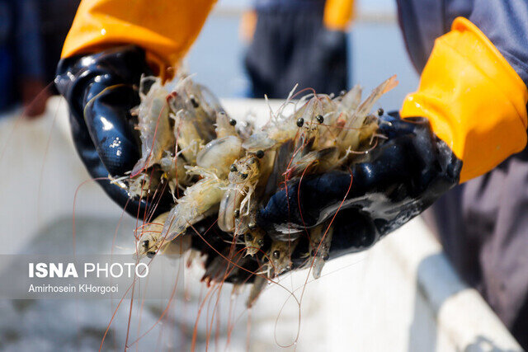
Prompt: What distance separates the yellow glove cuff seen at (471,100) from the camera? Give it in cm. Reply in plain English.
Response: The distance between the lens and the yellow glove cuff seen at (471,100) is 62.2 centimeters.

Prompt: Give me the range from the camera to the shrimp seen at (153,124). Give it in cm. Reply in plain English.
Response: The range from the camera to the shrimp seen at (153,124) is 60.7 centimeters.

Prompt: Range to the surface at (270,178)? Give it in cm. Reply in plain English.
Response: The range from the camera to the surface at (270,178) is 58.4 centimeters.

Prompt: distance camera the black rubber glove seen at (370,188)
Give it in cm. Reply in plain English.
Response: The distance between the lens and the black rubber glove seen at (370,188) is 59.8 centimeters.

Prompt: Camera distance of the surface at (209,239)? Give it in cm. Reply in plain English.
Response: The z-distance from the camera to the surface at (209,239) is 61.3 centimeters.

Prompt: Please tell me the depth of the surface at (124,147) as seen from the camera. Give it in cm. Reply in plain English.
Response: Seen from the camera, the surface at (124,147) lies at a depth of 60.3 centimeters.

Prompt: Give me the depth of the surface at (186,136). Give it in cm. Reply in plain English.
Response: From where the picture was taken, the surface at (186,136) is about 61.0 centimeters away.

